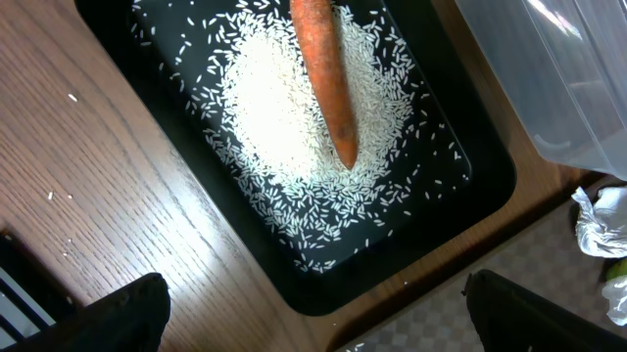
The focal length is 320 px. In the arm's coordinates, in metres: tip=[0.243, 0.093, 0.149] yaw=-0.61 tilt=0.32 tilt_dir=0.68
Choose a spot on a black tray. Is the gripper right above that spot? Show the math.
Black tray: pixel (316, 292)
Going straight down, the gripper lands at: (296, 190)
Offset right in the image ≈ 0.016 m
Offset up in the image ≈ -0.080 m
Image right, in the arm's axes = (cos(yaw), sin(yaw)) = (cos(-0.61), sin(-0.61)) = (0.820, -0.573)
Image up, in the arm's axes = (-sin(yaw), cos(yaw)) = (0.573, 0.820)
Move = offset right * image right + offset up * image up = 0.016 * (0.820, -0.573) + (-0.080) * (0.573, 0.820) = (-0.033, -0.075) m
Goal = tip + move = (0.243, 0.093) + (-0.033, -0.075) = (0.210, 0.018) m
Length of the move = sqrt((-0.033)^2 + (-0.075)^2) = 0.082 m
Lined up (within 0.02 m)? 0.082 >= 0.02, so no
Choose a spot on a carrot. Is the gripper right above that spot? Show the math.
Carrot: pixel (312, 16)
Going straight down, the gripper lands at: (296, 190)
Offset right in the image ≈ 0.009 m
Offset up in the image ≈ 0.120 m
Image right, in the arm's axes = (cos(yaw), sin(yaw)) = (cos(-0.61), sin(-0.61)) = (0.820, -0.573)
Image up, in the arm's axes = (-sin(yaw), cos(yaw)) = (0.573, 0.820)
Move = offset right * image right + offset up * image up = 0.009 * (0.820, -0.573) + 0.120 * (0.573, 0.820) = (0.076, 0.093) m
Goal = tip + move = (0.243, 0.093) + (0.076, 0.093) = (0.319, 0.186) m
Length of the move = sqrt(0.076^2 + 0.093^2) = 0.120 m
Lined up (within 0.02 m)? 0.120 >= 0.02, so no
